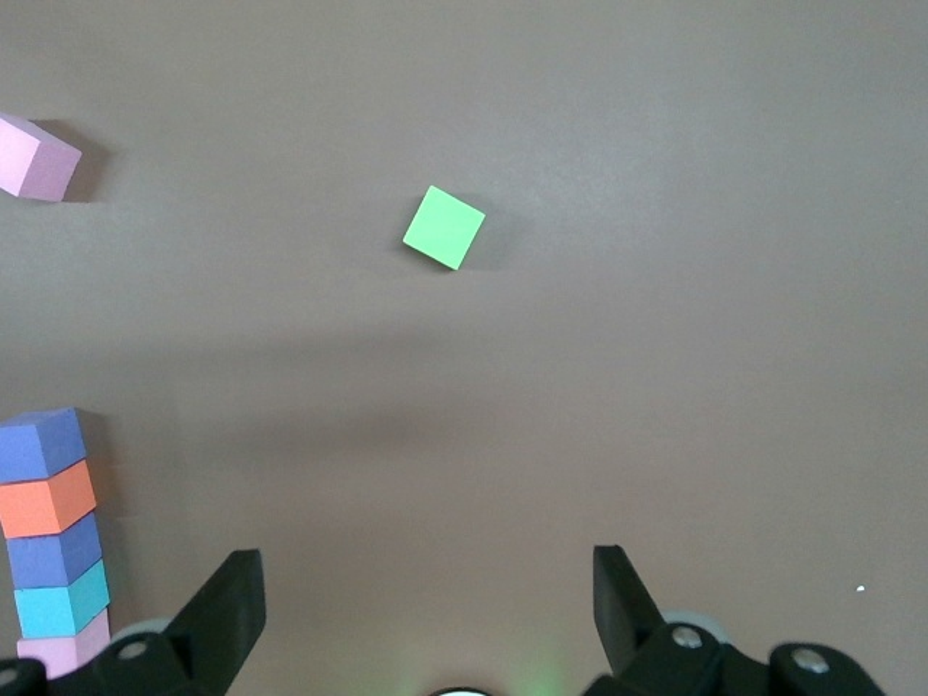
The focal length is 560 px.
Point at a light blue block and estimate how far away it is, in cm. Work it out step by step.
Position in the image: (52, 612)
Endpoints: (58, 587), (75, 634)
Apparent span = √((75 − 58)² + (634 − 587)²) = 50 px
Physical span ≈ 5.6 cm
Distance = focal length × physical span / apparent span = 560 × 5.6 / 50 = 62.7 cm
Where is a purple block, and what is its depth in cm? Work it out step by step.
Position in the image: (55, 558)
Endpoints: (49, 535), (65, 585)
Apparent span = √((65 − 49)² + (585 − 535)²) = 52 px
Physical span ≈ 5.8 cm
Distance = focal length × physical span / apparent span = 560 × 5.8 / 52 = 62.5 cm
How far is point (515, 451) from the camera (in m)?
0.646
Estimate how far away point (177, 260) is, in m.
0.608
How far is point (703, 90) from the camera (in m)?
0.577
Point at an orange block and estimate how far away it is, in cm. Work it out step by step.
Position in the image: (36, 508)
Endpoints: (39, 481), (55, 532)
Apparent span = √((55 − 39)² + (532 − 481)²) = 53 px
Physical span ≈ 5.8 cm
Distance = focal length × physical span / apparent span = 560 × 5.8 / 53 = 61.3 cm
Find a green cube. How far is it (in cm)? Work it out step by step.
Position in the image: (445, 224)
Endpoints: (417, 213), (472, 243)
Apparent span = √((472 − 417)² + (243 − 213)²) = 63 px
Physical span ≈ 6.0 cm
Distance = focal length × physical span / apparent span = 560 × 6.0 / 63 = 53.3 cm
